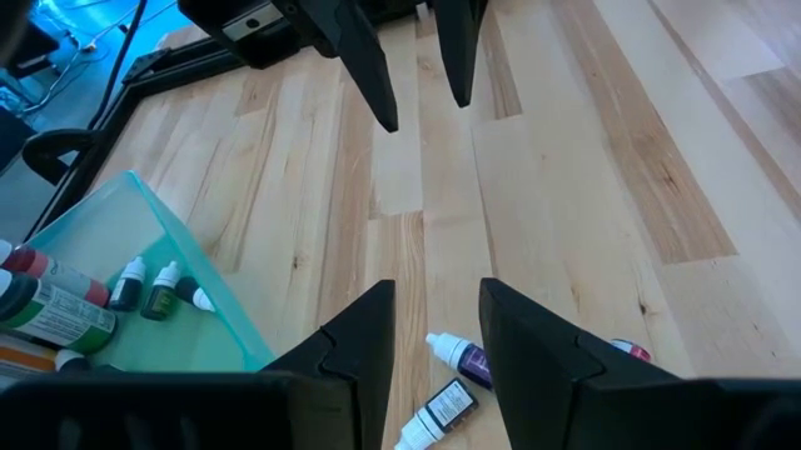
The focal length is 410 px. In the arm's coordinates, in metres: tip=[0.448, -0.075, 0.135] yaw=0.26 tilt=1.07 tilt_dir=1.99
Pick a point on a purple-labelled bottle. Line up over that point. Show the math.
Purple-labelled bottle: at (463, 355)
Going straight down, the gripper lands at: (495, 427)
Error right in the image: about -0.011 m
Error up in the image: about 0.033 m
Image right, in the arm's axes = (cos(yaw), sin(yaw)) = (cos(0.26), sin(0.26)) = (0.966, 0.257)
Image up, in the arm's axes = (-sin(yaw), cos(yaw)) = (-0.257, 0.966)
Move = error right * image right + error up * image up = -0.011 * (0.966, 0.257) + 0.033 * (-0.257, 0.966) = (-0.019, 0.029) m
New position = tip + move = (0.448, -0.075) + (-0.019, 0.029) = (0.429, -0.046) m
Length of the move = sqrt((-0.019)^2 + 0.029^2) = 0.035 m
Lined up already (within 0.02 m)? 0.035 >= 0.02, so no
